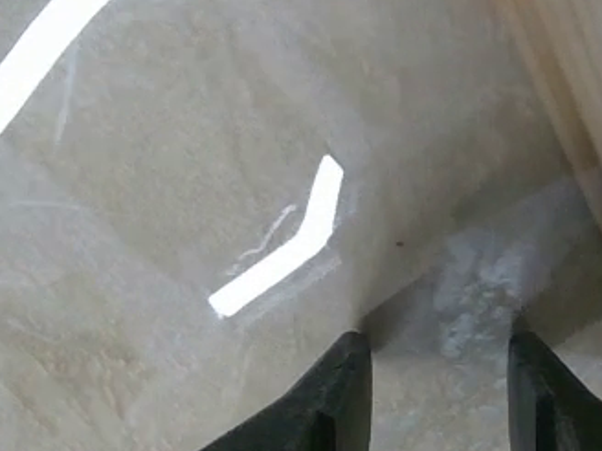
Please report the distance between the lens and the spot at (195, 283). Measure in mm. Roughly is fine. 152mm
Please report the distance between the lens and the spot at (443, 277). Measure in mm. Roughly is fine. 140mm
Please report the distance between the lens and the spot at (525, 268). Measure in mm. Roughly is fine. 136mm
